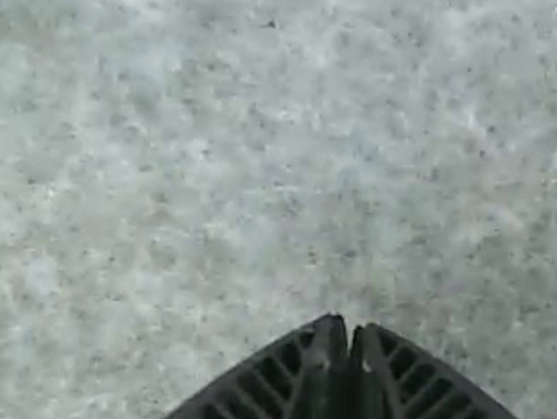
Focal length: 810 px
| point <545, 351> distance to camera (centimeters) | 16 |
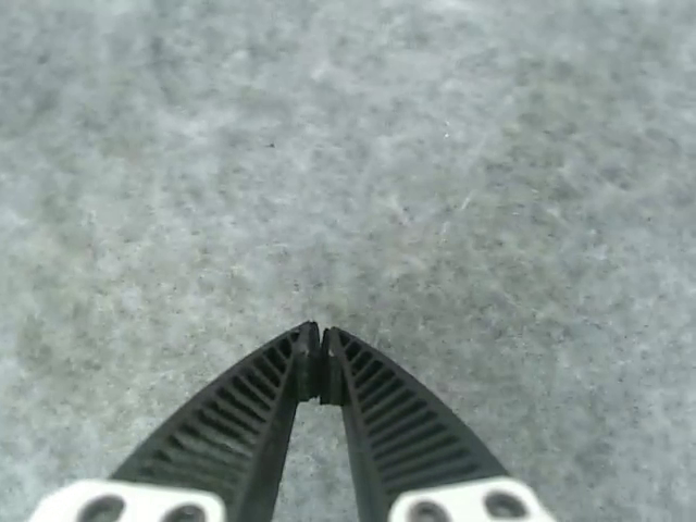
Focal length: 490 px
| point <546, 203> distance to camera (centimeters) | 18 |
